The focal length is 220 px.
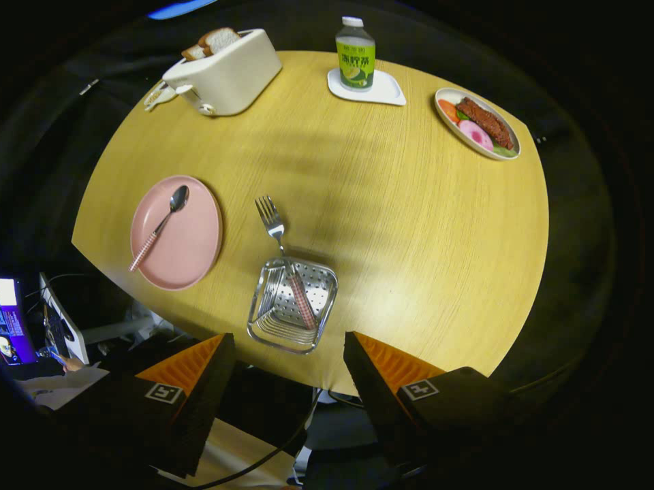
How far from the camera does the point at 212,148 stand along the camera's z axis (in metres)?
0.322

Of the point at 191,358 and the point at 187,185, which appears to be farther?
the point at 187,185

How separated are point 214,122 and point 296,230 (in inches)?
12.01

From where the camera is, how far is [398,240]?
11.66 inches

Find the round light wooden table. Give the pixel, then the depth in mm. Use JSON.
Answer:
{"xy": [394, 224], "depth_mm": 298}

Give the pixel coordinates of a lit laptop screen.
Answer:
(3, 316)

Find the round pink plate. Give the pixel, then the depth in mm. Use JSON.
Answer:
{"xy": [189, 252], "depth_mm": 303}

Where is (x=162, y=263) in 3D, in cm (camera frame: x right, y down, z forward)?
(-27.7, 3.3, 30.5)

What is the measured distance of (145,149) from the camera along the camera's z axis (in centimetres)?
33.0

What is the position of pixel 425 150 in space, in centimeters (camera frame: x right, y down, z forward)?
(16.5, -17.3, 30.6)

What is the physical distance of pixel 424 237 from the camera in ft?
0.969

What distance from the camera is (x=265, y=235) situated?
303mm

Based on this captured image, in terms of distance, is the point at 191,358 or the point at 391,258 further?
the point at 391,258

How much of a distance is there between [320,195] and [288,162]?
80 millimetres

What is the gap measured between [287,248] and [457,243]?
0.249 metres

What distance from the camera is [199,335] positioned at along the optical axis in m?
0.303

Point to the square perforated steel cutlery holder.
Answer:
(293, 305)

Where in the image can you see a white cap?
(353, 21)

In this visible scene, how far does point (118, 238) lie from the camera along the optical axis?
313mm

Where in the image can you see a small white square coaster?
(374, 92)

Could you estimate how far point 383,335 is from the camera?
28.6 cm

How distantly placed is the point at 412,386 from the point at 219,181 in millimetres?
368
